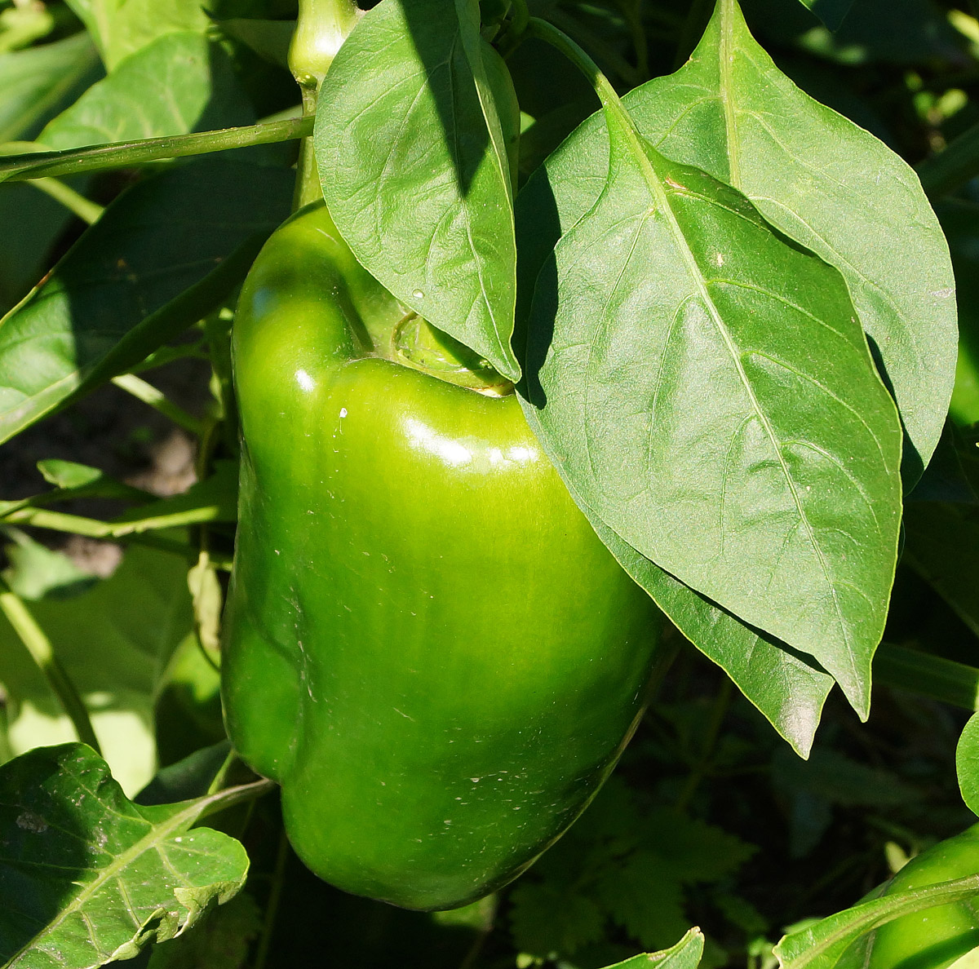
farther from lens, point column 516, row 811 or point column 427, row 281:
point column 516, row 811
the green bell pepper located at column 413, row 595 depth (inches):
10.5
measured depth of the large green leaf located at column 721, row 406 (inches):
9.3
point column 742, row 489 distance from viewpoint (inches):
9.2
